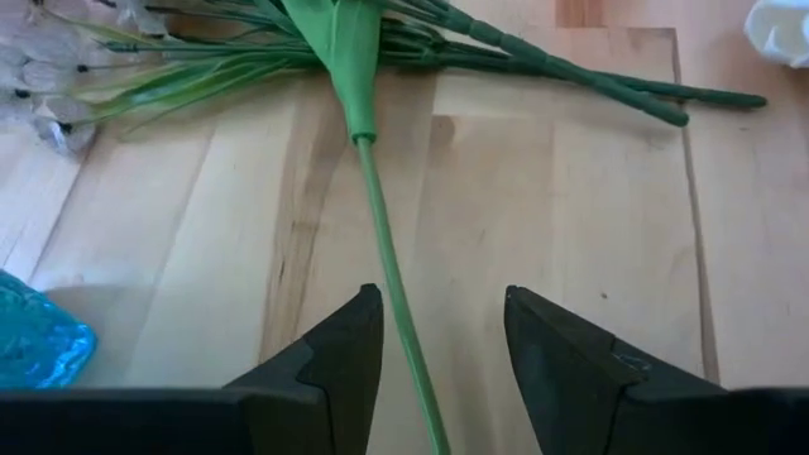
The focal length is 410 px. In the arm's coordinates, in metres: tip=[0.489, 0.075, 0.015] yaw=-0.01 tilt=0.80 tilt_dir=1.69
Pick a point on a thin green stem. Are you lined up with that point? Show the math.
Thin green stem: at (387, 272)
Where the gripper would land if lowered vertically: (449, 316)
Gap right in the picture: about -0.018 m
Gap up in the picture: about 0.014 m
Picture right, in the arm's axes = (cos(yaw), sin(yaw)) = (cos(-0.01), sin(-0.01)) = (1.000, -0.010)
Picture up, in the arm's axes = (-sin(yaw), cos(yaw)) = (0.010, 1.000)
Move = gap right * picture right + gap up * picture up = -0.018 * (1.000, -0.010) + 0.014 * (0.010, 1.000) = (-0.018, 0.014) m
New position = tip + move = (0.489, 0.075) + (-0.018, 0.014) = (0.471, 0.089) m
Length of the move = sqrt((-0.018)^2 + 0.014^2) = 0.023 m
Lined up (within 0.02 m)? 0.023 >= 0.02, so no
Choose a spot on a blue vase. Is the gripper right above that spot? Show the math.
Blue vase: at (37, 348)
Where the gripper would land if lowered vertically: (449, 316)
Gap right in the picture: about -0.115 m
Gap up in the picture: about -0.010 m
Picture right, in the arm's axes = (cos(yaw), sin(yaw)) = (cos(-0.01), sin(-0.01)) = (1.000, -0.010)
Picture up, in the arm's axes = (-sin(yaw), cos(yaw)) = (0.010, 1.000)
Move = gap right * picture right + gap up * picture up = -0.115 * (1.000, -0.010) + (-0.010) * (0.010, 1.000) = (-0.115, -0.009) m
New position = tip + move = (0.489, 0.075) + (-0.115, -0.009) = (0.374, 0.066) m
Length of the move = sqrt((-0.115)^2 + (-0.009)^2) = 0.115 m
Lined up (within 0.02 m)? 0.115 >= 0.02, so no
